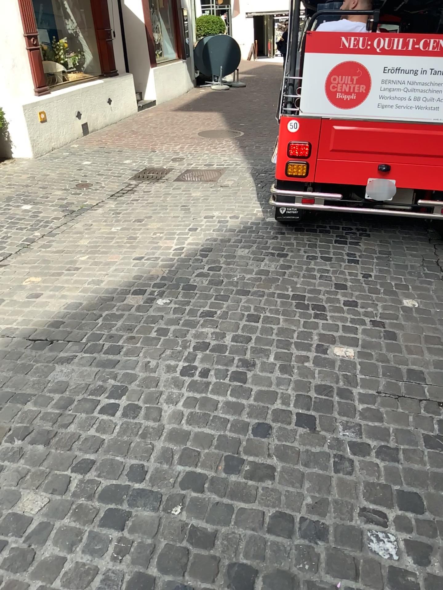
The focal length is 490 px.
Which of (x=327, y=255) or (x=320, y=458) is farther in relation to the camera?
(x=327, y=255)

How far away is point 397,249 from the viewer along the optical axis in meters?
3.61

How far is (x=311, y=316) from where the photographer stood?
9.10ft

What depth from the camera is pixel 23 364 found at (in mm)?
2451

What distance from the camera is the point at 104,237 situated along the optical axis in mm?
3973

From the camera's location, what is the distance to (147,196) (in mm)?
4867

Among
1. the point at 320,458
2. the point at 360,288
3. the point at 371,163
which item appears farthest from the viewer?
the point at 371,163

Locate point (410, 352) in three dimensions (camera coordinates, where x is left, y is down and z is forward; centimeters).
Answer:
(-95, 32, 246)

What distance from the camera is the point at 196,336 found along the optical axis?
259 cm

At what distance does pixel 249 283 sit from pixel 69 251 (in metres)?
1.52

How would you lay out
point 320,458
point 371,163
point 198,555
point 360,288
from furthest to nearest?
point 371,163, point 360,288, point 320,458, point 198,555

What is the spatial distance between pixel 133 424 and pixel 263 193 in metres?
2.99

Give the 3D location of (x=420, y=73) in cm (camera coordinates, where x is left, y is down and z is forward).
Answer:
(-124, -134, 305)

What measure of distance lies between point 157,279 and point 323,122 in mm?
1522

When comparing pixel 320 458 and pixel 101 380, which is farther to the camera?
pixel 101 380

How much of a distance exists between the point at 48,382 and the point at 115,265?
130 cm

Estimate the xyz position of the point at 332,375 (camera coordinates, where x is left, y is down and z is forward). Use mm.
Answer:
(-524, 409, 2303)

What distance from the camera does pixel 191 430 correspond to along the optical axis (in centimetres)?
199

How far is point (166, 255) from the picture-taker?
3.54 metres

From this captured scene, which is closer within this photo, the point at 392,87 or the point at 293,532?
the point at 293,532

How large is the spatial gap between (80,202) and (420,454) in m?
4.03

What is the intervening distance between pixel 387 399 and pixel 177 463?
97 cm

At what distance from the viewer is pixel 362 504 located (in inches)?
66.2
